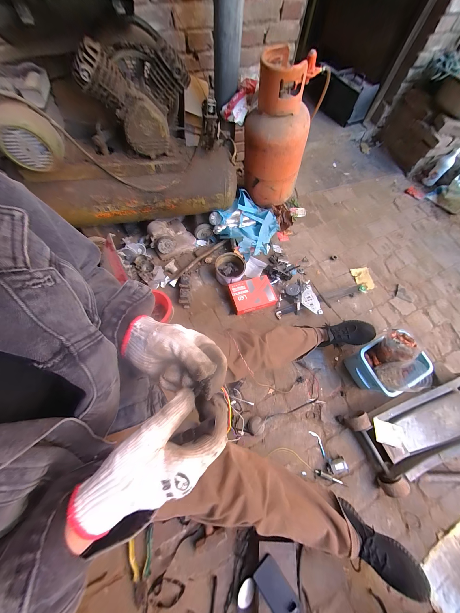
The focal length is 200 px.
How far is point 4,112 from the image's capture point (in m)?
0.57

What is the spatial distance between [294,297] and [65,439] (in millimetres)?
957

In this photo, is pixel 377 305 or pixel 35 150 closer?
pixel 35 150

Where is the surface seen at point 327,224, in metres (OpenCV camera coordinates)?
(0.620, -0.523, 1.287)

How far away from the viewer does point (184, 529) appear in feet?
2.25

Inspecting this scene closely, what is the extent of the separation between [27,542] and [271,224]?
126.6 cm

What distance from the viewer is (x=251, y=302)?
98.3cm

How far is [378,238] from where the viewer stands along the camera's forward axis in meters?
1.25

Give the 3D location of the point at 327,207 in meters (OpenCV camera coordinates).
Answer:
(0.649, -0.659, 1.351)

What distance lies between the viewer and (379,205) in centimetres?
138.2

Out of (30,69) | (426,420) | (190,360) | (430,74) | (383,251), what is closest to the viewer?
(190,360)

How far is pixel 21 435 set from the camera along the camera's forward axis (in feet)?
0.58

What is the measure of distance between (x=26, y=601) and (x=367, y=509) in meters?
0.95

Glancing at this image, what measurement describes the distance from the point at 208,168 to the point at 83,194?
0.52m

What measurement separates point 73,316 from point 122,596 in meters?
0.99

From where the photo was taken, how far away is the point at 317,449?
78.5 cm

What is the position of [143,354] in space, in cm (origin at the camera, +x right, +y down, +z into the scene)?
(-11.0, 6.1, 25.7)

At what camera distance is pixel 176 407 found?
20.9 centimetres

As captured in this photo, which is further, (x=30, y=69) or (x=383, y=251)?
(x=383, y=251)

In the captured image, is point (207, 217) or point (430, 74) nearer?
point (207, 217)

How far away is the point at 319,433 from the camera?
32.15 inches

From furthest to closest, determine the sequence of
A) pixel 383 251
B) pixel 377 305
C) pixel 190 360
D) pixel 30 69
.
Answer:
pixel 383 251 > pixel 377 305 > pixel 30 69 > pixel 190 360

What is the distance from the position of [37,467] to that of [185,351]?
178 mm
